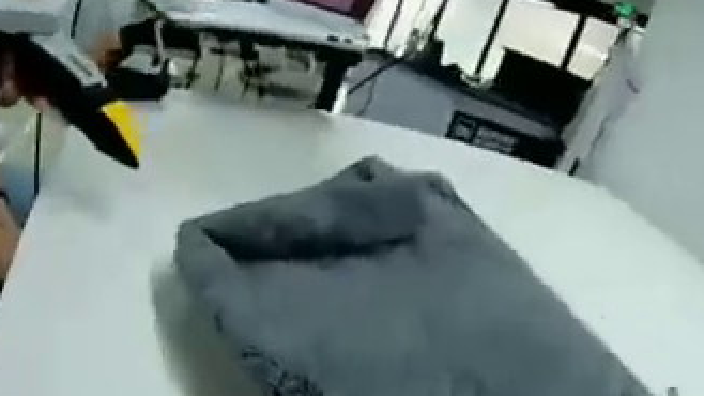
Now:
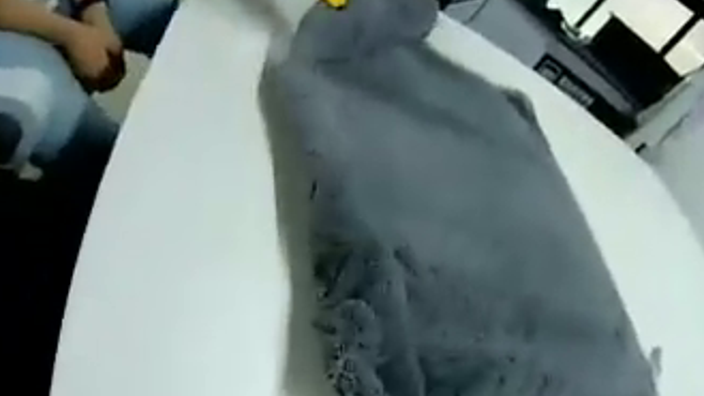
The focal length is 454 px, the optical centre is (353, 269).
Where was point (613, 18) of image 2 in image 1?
[507, 51]
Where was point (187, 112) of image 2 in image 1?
[44, 349]
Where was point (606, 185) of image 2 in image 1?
[554, 229]
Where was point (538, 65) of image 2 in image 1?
[450, 128]
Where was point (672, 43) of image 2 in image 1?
[570, 52]
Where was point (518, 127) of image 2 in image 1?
[444, 214]
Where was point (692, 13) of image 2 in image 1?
[578, 16]
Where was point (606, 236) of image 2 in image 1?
[575, 291]
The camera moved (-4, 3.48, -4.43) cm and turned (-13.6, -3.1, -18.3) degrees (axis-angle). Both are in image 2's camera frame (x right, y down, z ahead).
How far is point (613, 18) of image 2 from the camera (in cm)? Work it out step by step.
Same point in image 1: (507, 51)
Lens distortion: too large to triangulate
Estimated depth ≈ 323.0 cm
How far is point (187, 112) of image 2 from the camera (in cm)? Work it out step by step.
Same point in image 1: (44, 349)
Lens distortion: too large to triangulate
Estimated depth ≈ 21.8 cm
